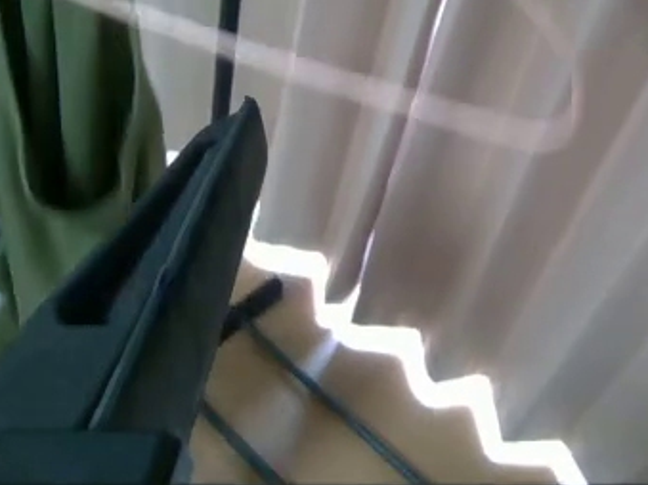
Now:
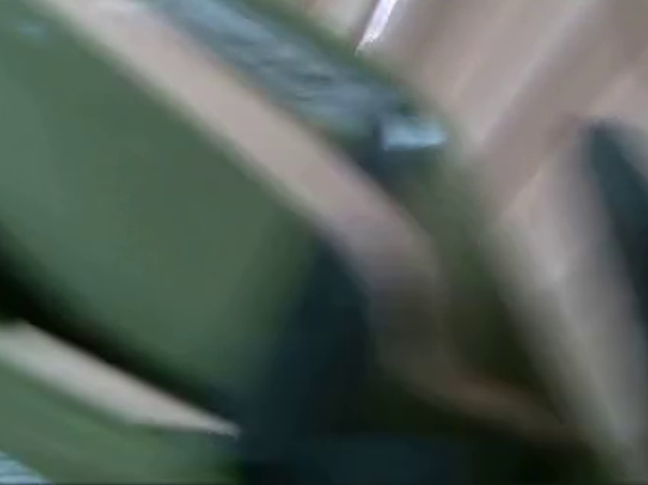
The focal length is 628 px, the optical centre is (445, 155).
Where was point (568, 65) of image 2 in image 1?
[603, 60]
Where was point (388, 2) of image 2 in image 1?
[438, 36]
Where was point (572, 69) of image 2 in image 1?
[607, 62]
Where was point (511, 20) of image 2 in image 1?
[545, 29]
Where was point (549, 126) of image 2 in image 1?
[598, 120]
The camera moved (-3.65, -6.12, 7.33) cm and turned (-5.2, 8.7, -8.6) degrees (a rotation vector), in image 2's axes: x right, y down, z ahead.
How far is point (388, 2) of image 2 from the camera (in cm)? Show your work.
Match in image 1: (438, 36)
Lens distortion: small
Corrected for the turn = (438, 36) rotated by (5.2, -8.7, 8.6) degrees = (364, -33)
Disparity in y = -33 - 2 = -35 px
Pixels from centre = -33 - 155 = -188 px
Depth = (focal length * move down - pixels from centre * move ahead) / disparity = (628 * (-6.12) - (-188) * 7.33) / (-35) = (-3843.36 - (-1378.04)) / (-35) = -2465.32 / (-35) = 70.4 cm
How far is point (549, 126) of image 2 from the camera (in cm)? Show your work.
Match in image 1: (598, 120)
Lens distortion: small
Corrected for the turn = (598, 120) rotated by (5.2, -8.7, 8.6) degrees = (509, 80)
Disparity in y = 80 - 126 = -46 px
Pixels from centre = 80 - 155 = -75 px
Depth = (focal length * move down - pixels from centre * move ahead) / disparity = (628 * (-6.12) - (-75) * 7.33) / (-46) = (-3843.36 - (-549.75)) / (-46) = -3293.61 / (-46) = 71.6 cm
